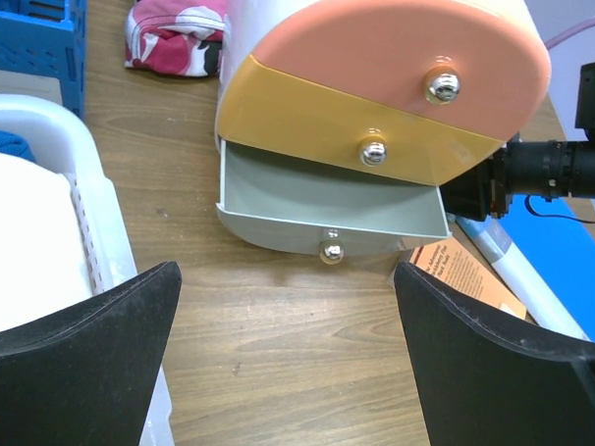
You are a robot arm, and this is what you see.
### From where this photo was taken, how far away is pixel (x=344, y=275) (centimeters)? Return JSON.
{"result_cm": 40.6}

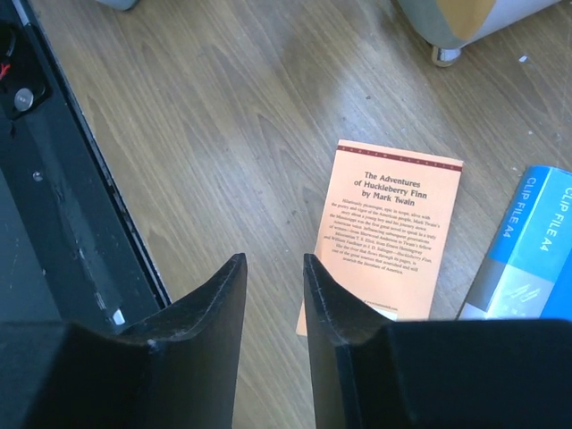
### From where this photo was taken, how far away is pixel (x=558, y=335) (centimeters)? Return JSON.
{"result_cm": 3.3}

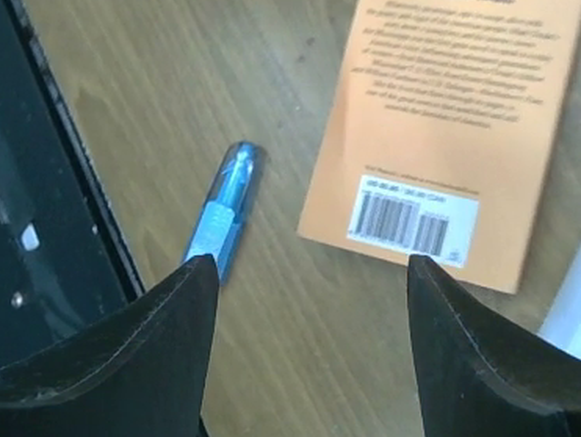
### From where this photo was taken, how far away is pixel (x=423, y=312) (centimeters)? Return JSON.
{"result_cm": 12.1}

